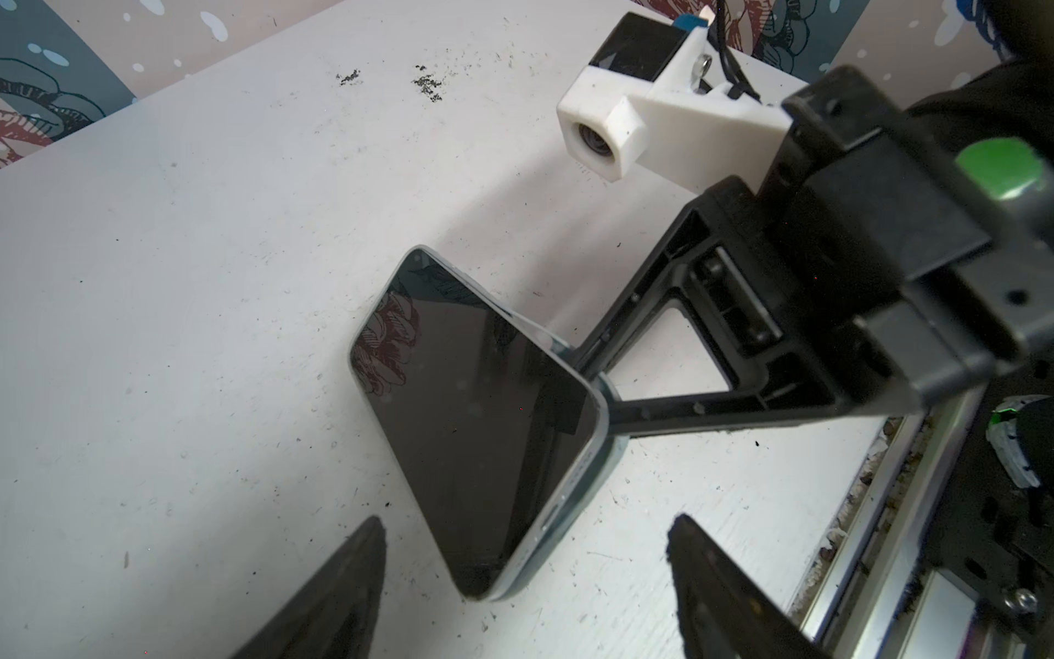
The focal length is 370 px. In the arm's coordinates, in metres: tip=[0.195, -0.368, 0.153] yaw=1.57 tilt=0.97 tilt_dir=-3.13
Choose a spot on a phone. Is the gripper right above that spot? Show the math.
Phone: pixel (525, 435)
Where the gripper would land: (522, 537)
Error right in the image: about 0.001 m
Error up in the image: about 0.028 m
Image right, in the arm's axes = (cos(yaw), sin(yaw)) = (cos(1.57), sin(1.57)) = (0.001, 1.000)
Image up, in the arm's axes = (-sin(yaw), cos(yaw)) = (-1.000, 0.001)
Move = error right * image right + error up * image up = 0.001 * (0.001, 1.000) + 0.028 * (-1.000, 0.001) = (-0.028, 0.001) m
Target = tip + move = (0.195, -0.368) + (-0.028, 0.001) = (0.167, -0.367) m
Distance to move = sqrt((-0.028)^2 + 0.001^2) = 0.028 m
Lined up (within 0.02 m)? 0.028 >= 0.02, so no
